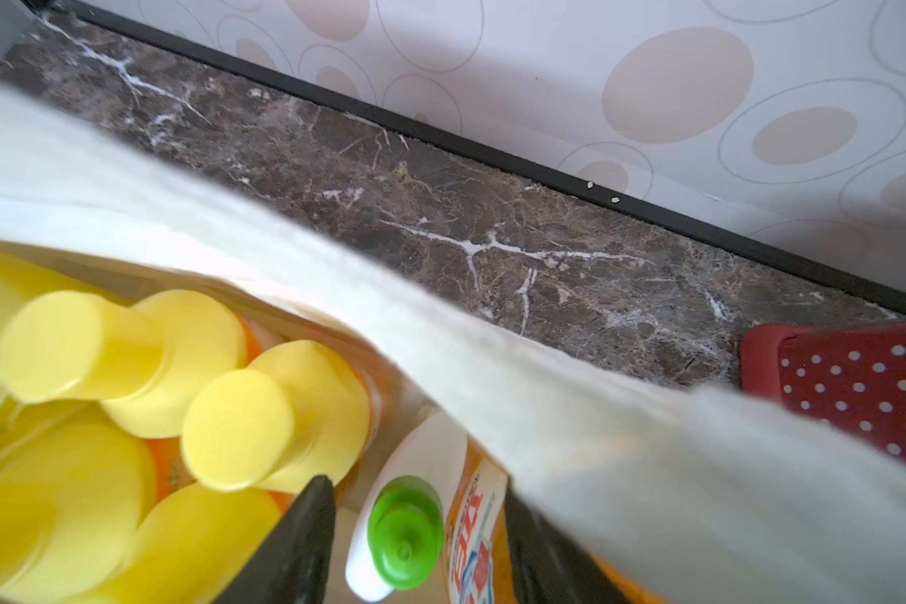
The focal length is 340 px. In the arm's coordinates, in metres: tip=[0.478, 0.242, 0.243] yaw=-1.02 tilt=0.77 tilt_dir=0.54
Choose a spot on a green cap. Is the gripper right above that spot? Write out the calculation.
Green cap: at (405, 526)
Going straight down, the gripper lands at: (419, 470)
Gap right in the picture ≈ -0.004 m
Gap up in the picture ≈ -0.015 m
Picture right, in the arm's axes = (cos(yaw), sin(yaw)) = (cos(-1.02), sin(-1.02)) = (0.523, -0.852)
Picture up, in the arm's axes = (-sin(yaw), cos(yaw)) = (0.852, 0.523)
Move = gap right × picture right + gap up × picture up = -0.004 × (0.523, -0.852) + (-0.015) × (0.852, 0.523) = (-0.015, -0.004) m
Goal = tip + move = (0.478, 0.242) + (-0.015, -0.004) = (0.463, 0.238) m
Distance to move = √((-0.015)² + (-0.004)²) = 0.016 m
Lined up (within 0.02 m)? 0.016 < 0.02, so yes
